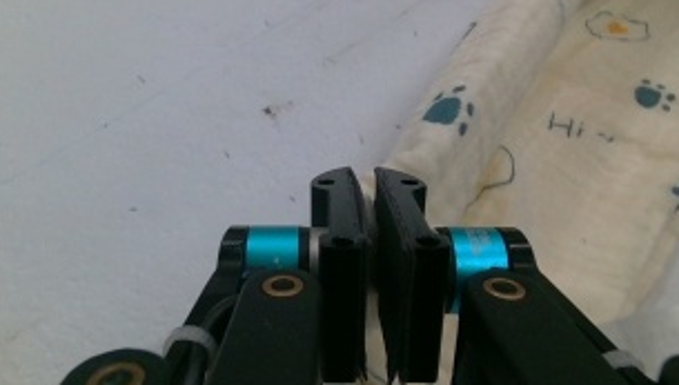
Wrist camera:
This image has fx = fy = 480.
What's the difference between how far point <348, 38> is and how far point <299, 172> is from the camera? Report lengths in inches.
2 inches.
How far away does point <392, 326> sit from the point where this was shot? Report lengths in inches.
3 inches.
Estimate the real-world distance between point <299, 172> and point <243, 52>. Report lengths in inches.
3 inches.
What is the depth value of point <406, 323>? Report lengths in inches.
3 inches.
Identify the one closer to the camera: point <243, 52> or point <237, 154>.
Point <237, 154>.
does the camera sit more than 9 inches from point <428, 116>
(yes/no)
No.
